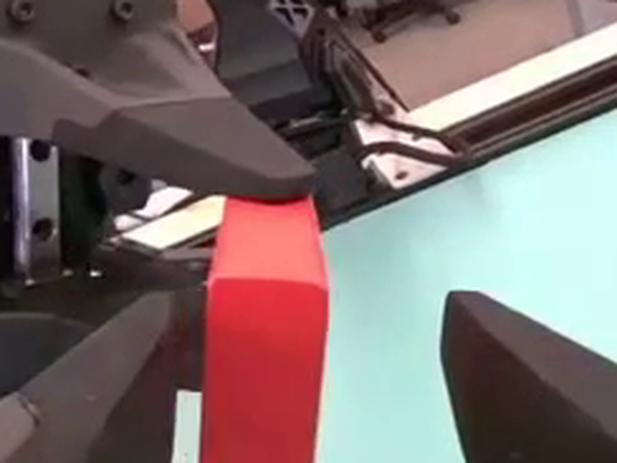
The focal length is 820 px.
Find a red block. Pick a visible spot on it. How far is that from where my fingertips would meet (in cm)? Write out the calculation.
Where the fingertips would meet: pixel (310, 322), depth ≈ 10.9 cm
Red block: pixel (269, 271), depth ≈ 10.0 cm
Forward = object depth − fingertip depth = 10.0 − 10.9 = -0.9 cm
Right of the fingertips ≈ -0.6 cm
Down from the fingertips ≈ -0.8 cm
Straight-line distance = √(forward² + right² + down²) = √((-0.9)² + (-0.6)² + (-0.8)²) = 1.3 cm
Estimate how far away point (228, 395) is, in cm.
10.2
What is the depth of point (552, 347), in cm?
8.5
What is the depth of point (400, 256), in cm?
51.1
